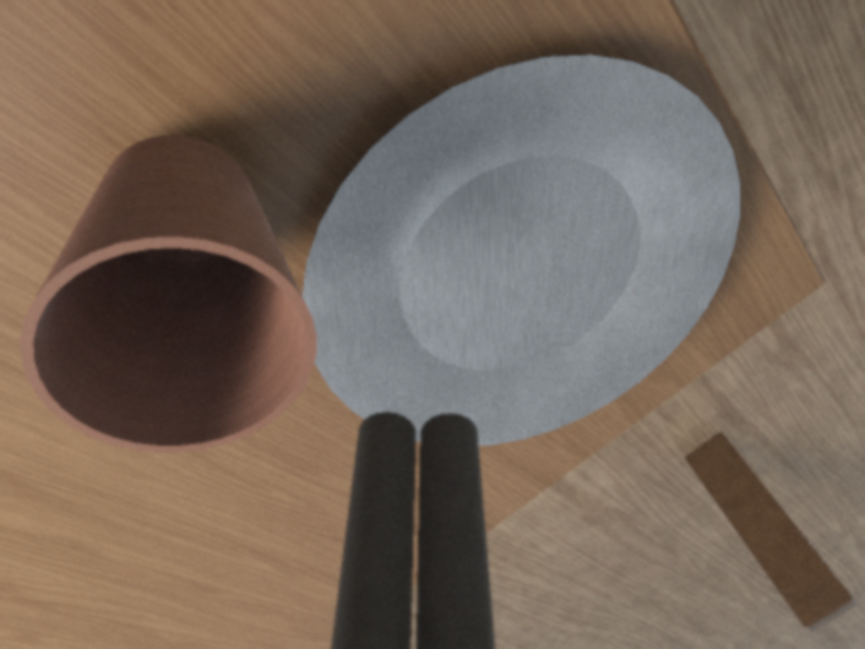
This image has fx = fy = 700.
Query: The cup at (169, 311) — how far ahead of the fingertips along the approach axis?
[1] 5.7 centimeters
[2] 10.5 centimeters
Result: [2]
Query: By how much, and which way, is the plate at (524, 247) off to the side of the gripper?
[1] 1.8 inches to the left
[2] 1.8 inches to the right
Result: [2]
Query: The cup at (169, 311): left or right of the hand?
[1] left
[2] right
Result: [1]
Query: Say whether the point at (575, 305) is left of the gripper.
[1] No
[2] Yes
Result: [1]
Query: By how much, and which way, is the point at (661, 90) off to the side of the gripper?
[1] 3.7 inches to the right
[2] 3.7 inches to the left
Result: [1]
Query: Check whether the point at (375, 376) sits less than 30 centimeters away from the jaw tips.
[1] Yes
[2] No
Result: [1]
